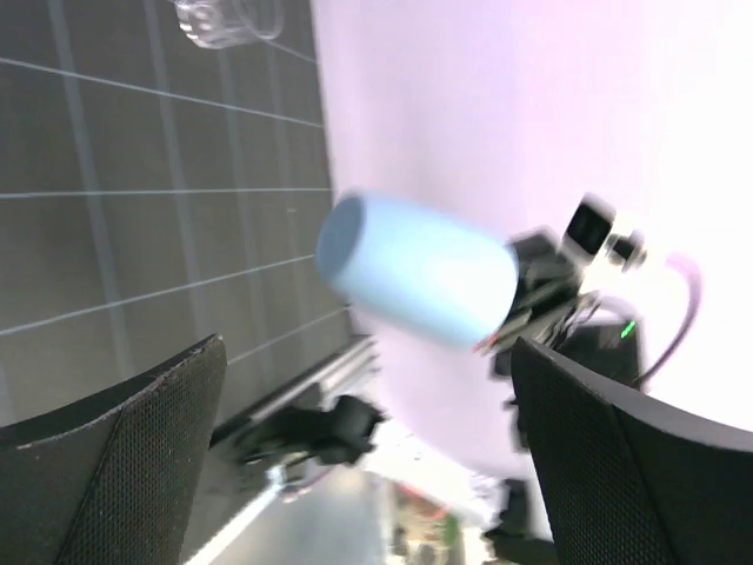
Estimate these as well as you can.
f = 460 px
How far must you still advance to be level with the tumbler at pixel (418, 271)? That'd be 8.2 centimeters.
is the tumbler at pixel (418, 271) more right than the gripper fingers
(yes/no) Yes.
